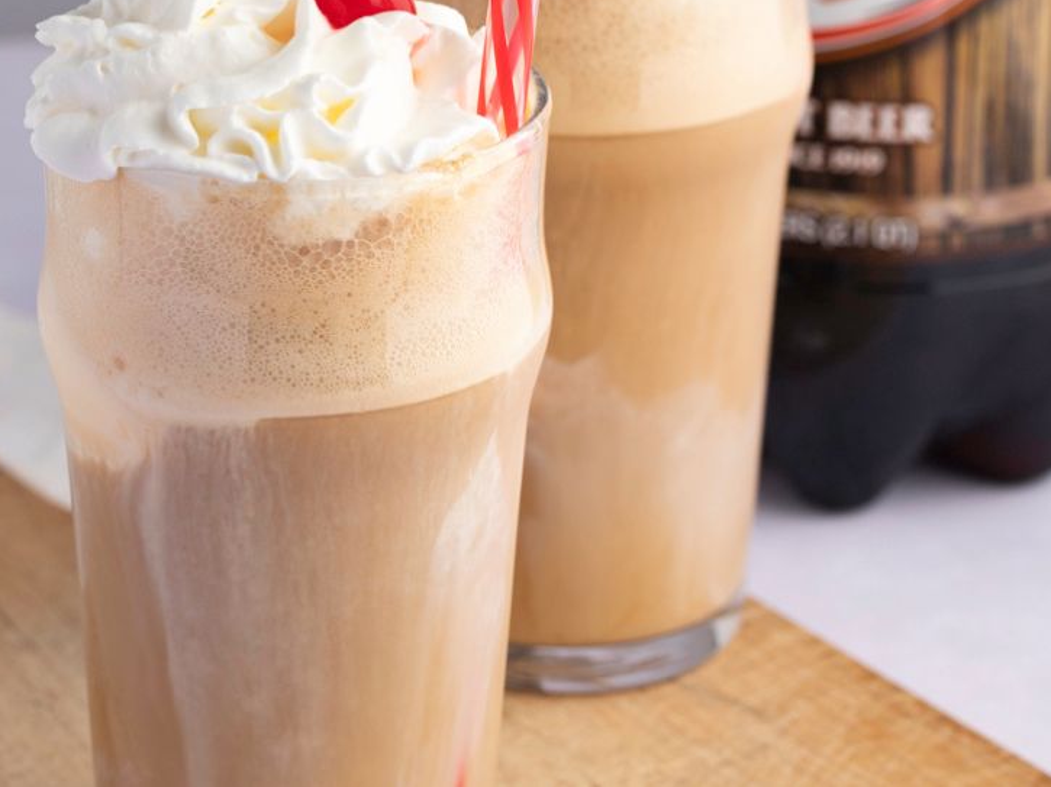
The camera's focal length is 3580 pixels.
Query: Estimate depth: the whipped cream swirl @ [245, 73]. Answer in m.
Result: Roughly 0.587 meters.
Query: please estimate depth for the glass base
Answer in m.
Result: Roughly 0.725 meters.
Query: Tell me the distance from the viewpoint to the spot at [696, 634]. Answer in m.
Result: Roughly 0.735 meters.
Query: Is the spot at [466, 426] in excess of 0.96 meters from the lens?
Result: No.
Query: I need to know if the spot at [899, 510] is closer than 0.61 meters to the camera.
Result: No.
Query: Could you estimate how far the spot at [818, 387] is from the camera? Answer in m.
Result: Roughly 0.825 meters.
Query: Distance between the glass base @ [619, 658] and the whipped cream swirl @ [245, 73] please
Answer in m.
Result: Roughly 0.188 meters.
